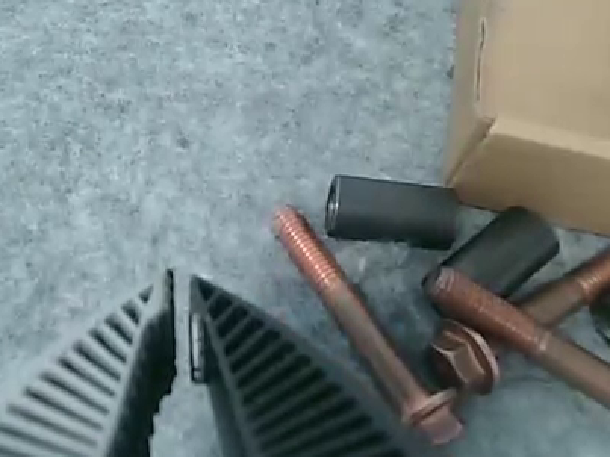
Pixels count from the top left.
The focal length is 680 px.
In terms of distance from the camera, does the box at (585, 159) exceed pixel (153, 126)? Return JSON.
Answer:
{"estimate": false}
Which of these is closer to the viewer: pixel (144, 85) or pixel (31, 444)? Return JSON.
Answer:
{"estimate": "pixel (31, 444)"}
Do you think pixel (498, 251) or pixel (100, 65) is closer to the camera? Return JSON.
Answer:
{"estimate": "pixel (498, 251)"}
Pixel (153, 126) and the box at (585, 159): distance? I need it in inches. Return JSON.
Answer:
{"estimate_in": 4.6}
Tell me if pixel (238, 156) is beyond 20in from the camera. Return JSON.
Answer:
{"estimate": false}
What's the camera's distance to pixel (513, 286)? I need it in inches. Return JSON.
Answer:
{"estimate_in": 6.9}
